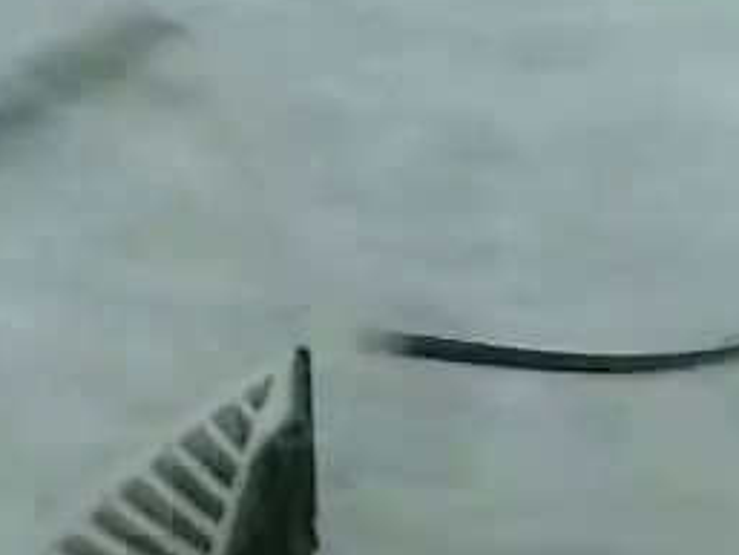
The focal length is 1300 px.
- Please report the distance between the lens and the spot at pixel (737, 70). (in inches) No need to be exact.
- roughly 13 in
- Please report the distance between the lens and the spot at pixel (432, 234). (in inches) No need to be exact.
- roughly 10 in
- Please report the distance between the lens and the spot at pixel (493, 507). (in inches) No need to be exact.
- roughly 9 in
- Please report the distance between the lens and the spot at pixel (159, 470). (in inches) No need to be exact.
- roughly 4 in
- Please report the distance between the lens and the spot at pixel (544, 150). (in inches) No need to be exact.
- roughly 11 in
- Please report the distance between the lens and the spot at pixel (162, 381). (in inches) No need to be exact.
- roughly 9 in
